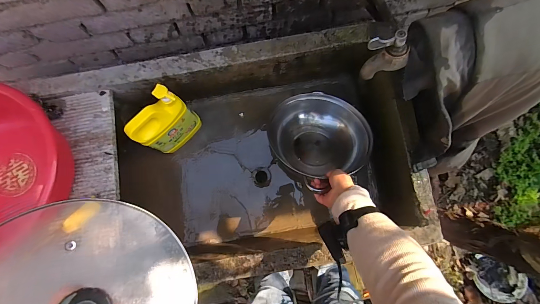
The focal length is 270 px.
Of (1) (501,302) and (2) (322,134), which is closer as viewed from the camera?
(2) (322,134)

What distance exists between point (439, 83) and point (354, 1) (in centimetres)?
46.2

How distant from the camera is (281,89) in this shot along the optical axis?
32.94 inches

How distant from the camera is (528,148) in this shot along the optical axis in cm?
126.7

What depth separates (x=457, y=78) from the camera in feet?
1.124

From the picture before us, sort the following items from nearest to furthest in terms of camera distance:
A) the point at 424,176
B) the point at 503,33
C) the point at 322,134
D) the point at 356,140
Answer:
the point at 503,33, the point at 424,176, the point at 356,140, the point at 322,134

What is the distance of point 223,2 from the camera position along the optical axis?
615 mm

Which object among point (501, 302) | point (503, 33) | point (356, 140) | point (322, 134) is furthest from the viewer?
point (501, 302)

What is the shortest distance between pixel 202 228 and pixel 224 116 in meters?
0.347

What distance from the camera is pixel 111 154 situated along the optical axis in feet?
2.022

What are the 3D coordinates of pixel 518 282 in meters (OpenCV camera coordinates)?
(1.109, 0.582, 1.186)

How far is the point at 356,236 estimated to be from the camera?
0.427 m

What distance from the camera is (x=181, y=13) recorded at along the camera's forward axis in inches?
24.48

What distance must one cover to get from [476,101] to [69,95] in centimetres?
82.0

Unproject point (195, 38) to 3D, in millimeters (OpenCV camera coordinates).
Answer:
(-205, -310, 727)

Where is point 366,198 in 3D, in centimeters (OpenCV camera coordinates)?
(17.7, 8.5, 48.8)

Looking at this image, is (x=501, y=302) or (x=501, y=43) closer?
(x=501, y=43)

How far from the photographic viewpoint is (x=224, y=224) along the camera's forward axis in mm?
800

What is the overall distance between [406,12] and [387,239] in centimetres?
69.4

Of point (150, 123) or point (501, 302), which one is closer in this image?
point (150, 123)

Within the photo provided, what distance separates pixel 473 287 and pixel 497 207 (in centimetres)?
39.2

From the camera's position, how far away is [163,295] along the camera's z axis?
1.182ft

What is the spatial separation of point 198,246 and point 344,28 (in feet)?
2.290
